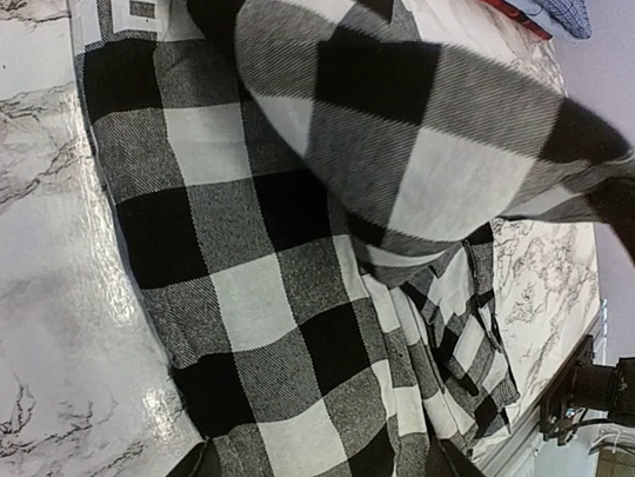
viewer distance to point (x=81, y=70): 140 mm.
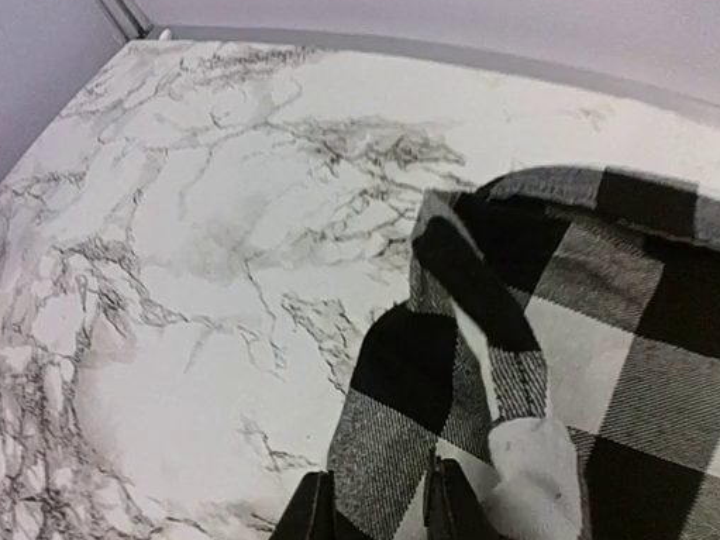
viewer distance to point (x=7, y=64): 409 mm.
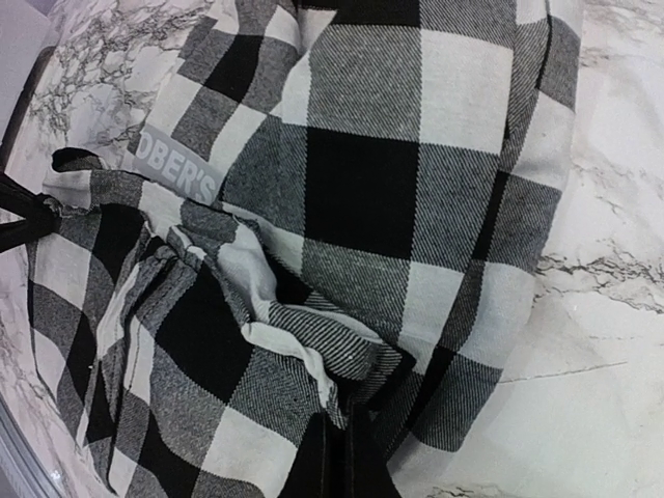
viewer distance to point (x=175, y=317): 124 mm.
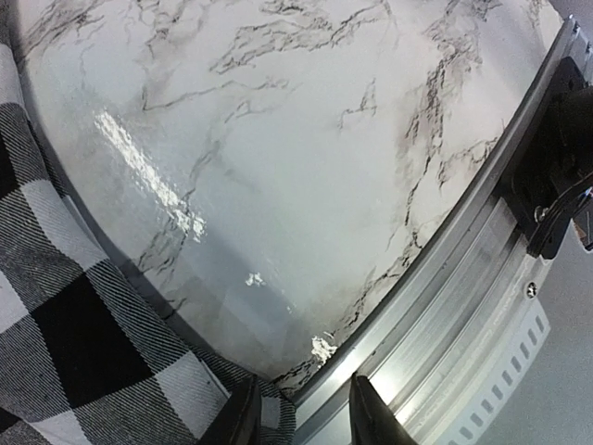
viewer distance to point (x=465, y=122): 146 mm.
